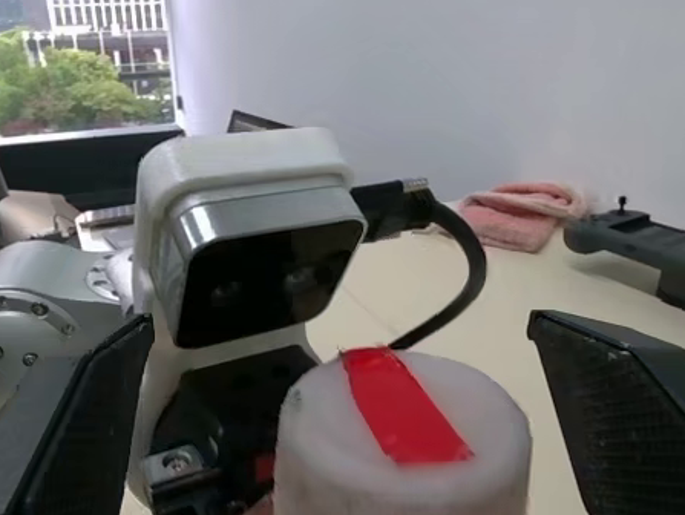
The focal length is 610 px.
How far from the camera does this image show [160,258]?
0.425ft

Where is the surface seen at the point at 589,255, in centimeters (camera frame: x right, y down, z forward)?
(29.9, -0.2, 76.1)

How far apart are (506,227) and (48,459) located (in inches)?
30.43

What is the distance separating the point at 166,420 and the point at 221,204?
0.210 ft

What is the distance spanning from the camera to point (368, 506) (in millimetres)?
78

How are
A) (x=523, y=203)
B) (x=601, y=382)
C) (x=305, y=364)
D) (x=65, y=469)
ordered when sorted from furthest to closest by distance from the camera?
(x=523, y=203) > (x=305, y=364) > (x=601, y=382) > (x=65, y=469)

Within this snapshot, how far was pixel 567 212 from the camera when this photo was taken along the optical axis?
0.820 meters

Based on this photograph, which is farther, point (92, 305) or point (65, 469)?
point (92, 305)

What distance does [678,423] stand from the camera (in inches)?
2.80

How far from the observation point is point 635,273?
710 millimetres

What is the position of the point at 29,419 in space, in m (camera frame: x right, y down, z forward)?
(-0.036, 0.018, 0.064)

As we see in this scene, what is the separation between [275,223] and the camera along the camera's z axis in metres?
0.122

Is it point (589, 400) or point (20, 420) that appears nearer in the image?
point (20, 420)

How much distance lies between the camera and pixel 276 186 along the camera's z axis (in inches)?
5.09

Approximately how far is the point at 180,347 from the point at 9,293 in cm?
9.7

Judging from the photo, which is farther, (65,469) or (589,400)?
(589,400)

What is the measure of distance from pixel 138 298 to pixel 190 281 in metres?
0.031

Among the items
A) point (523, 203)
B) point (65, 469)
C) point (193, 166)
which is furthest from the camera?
point (523, 203)

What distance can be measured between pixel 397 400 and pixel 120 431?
41 mm

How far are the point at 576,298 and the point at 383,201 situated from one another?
22.15 inches

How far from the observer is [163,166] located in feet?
0.410

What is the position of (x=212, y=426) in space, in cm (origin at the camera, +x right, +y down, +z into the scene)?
(-3.1, 4.0, 13.9)

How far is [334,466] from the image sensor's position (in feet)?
0.266
